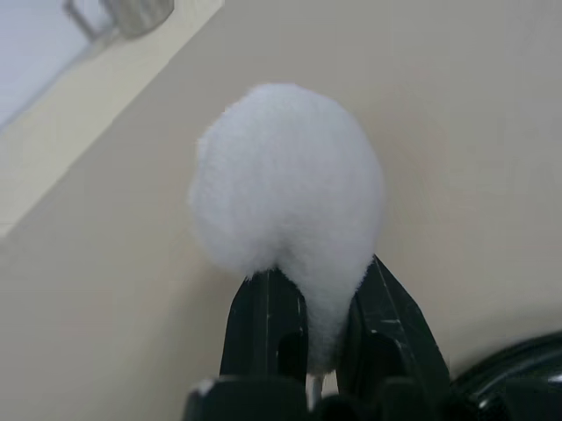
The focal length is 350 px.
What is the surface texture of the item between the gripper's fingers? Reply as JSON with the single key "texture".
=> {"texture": "fluffy"}
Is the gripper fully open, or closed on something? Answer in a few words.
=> Closed on something
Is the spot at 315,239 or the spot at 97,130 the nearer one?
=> spot at 315,239
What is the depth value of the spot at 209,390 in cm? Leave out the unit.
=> 5
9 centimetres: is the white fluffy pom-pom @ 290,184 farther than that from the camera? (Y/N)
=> N
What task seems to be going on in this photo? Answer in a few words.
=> Picking up a fluffy white object
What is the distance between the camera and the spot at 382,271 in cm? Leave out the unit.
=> 7
